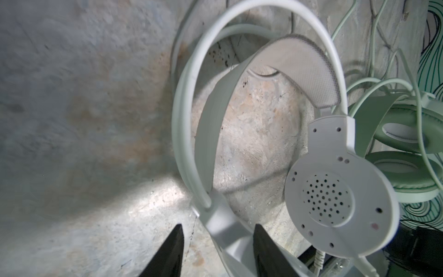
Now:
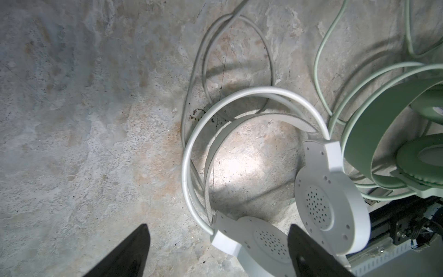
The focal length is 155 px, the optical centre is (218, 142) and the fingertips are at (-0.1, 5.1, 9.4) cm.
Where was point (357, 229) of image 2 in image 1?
[395, 211]
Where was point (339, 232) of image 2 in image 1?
[364, 221]
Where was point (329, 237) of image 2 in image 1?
[347, 233]
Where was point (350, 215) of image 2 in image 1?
[384, 194]
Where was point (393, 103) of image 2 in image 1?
[373, 112]
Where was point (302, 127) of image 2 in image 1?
[319, 98]
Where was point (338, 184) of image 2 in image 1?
[360, 161]
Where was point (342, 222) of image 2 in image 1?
[370, 206]
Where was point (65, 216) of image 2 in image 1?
out of view
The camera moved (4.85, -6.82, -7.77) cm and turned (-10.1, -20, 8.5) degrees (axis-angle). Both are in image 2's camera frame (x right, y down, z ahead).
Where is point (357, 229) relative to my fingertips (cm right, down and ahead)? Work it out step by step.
Same point in image 1: (395, 211)
Lens distortion: small
Without the rotation = (395, 211) rotated by (10.1, 20, -8.5) degrees = (604, 170)
Parallax in x = 604 - 357 = 247 px
Pixels from centre = 604 - 218 = 386 px
Depth = (focal length * move right - pixels from centre * move ahead) / parallax = (155 * 4.85 - 386 * (-7.77)) / 247 = (751.75 - (-2999.22)) / 247 = 3750.97 / 247 = 15.2 cm
Right of the camera ≈ 13.7 cm
Down from the camera ≈ 8.0 cm
From the fingertips = (right, down, depth) - fingertips = (13.7, 8.0, 15.2) - (-0.1, 5.1, 9.4) = (13.8, 2.9, 5.8) cm
Would the fingertips close on that exact spot? no
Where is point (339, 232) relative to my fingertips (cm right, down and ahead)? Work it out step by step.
Same point in image 1: (364, 221)
Lens distortion: small
Without the rotation = (364, 221) rotated by (10.1, 20, -8.5) degrees = (518, 187)
Parallax in x = 518 - 339 = 179 px
Pixels from centre = 518 - 218 = 300 px
Depth = (focal length * move right - pixels from centre * move ahead) / parallax = (155 * 4.85 - 300 * (-7.77)) / 179 = (751.75 - (-2331)) / 179 = 3082.75 / 179 = 17.2 cm
Right of the camera ≈ 13.5 cm
Down from the camera ≈ 9.3 cm
From the fingertips = (right, down, depth) - fingertips = (13.5, 9.3, 17.2) - (-0.1, 5.1, 9.4) = (13.6, 4.2, 7.8) cm
Would the fingertips close on that exact spot? no
